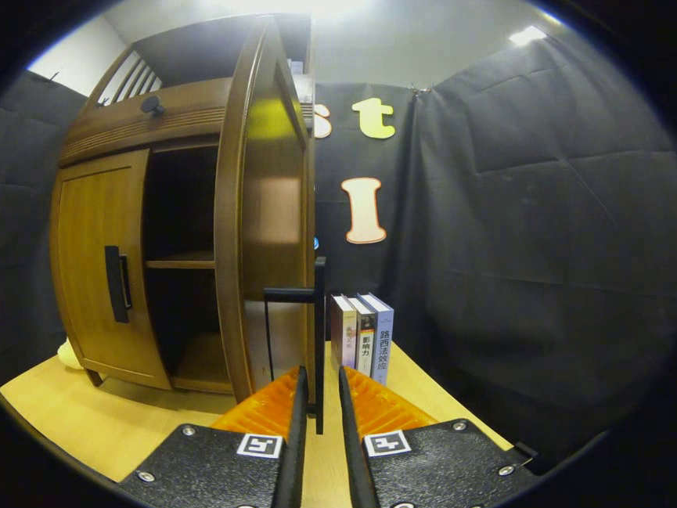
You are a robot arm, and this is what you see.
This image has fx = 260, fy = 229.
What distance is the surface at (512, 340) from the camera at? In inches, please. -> 21.4 inches.
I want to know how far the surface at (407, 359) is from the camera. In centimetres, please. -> 71.5 centimetres.
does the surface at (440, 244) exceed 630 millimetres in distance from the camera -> Yes.
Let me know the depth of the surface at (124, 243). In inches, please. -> 12.2 inches.
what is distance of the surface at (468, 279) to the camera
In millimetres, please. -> 726 millimetres.
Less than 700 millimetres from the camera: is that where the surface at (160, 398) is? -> Yes.
